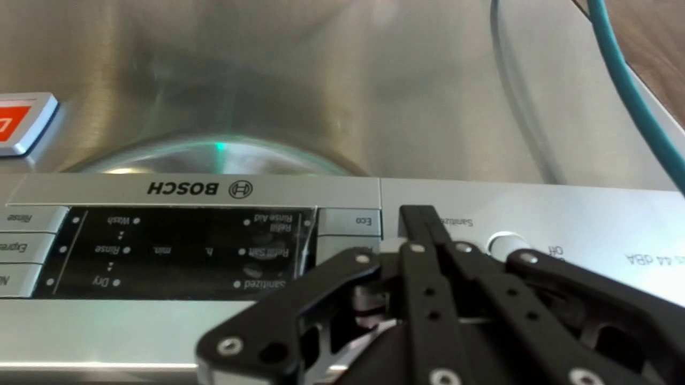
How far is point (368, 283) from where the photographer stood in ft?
0.388

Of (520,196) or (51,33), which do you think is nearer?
(520,196)

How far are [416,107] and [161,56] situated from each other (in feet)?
0.662

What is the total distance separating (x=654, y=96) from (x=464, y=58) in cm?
14.2

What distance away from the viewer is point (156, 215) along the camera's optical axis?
187 millimetres

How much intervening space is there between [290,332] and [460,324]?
0.040 m

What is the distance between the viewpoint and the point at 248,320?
0.304ft

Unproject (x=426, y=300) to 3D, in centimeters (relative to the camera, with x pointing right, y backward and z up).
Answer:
(2.0, -9.4, -2.5)

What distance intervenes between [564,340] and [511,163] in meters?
0.179

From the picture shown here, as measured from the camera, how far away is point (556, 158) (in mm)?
244

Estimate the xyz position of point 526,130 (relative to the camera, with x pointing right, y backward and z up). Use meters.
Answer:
(0.120, -0.259, 0.042)

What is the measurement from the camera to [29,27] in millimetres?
334

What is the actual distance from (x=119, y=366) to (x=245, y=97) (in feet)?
0.602

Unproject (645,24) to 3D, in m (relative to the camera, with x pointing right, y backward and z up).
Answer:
(0.278, -0.364, 0.157)

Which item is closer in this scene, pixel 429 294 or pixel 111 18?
pixel 429 294

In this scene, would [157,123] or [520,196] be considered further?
[157,123]

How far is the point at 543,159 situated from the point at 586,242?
7.3 cm

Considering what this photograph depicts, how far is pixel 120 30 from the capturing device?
0.334 metres

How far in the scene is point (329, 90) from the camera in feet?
0.932

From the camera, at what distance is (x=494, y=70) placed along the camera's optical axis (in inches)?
11.96

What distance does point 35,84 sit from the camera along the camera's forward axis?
27.9 cm

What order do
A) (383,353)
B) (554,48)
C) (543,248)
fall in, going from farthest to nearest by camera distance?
1. (554,48)
2. (543,248)
3. (383,353)

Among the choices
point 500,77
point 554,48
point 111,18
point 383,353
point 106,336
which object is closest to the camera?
point 383,353
